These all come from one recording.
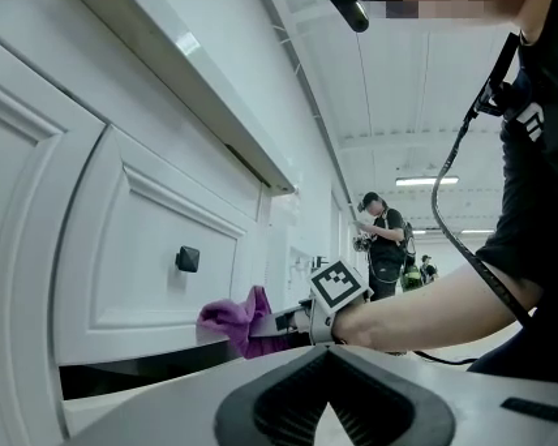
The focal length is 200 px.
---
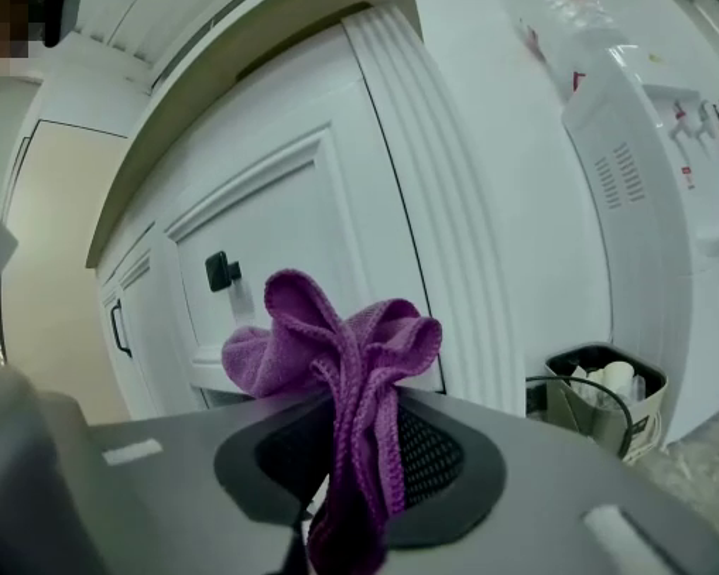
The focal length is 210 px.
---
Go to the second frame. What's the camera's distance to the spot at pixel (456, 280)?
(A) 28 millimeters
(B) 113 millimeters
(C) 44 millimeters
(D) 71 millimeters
B
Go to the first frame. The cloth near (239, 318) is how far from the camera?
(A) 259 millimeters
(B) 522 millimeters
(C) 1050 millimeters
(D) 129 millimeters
A
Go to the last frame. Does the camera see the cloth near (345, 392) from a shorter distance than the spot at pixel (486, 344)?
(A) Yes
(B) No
A
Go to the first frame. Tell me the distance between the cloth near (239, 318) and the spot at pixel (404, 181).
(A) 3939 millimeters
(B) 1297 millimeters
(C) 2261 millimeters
A
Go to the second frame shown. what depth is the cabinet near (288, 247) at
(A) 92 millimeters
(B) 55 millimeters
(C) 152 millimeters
C
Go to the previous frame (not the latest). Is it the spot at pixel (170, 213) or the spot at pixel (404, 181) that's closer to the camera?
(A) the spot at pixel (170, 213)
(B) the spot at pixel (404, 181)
A
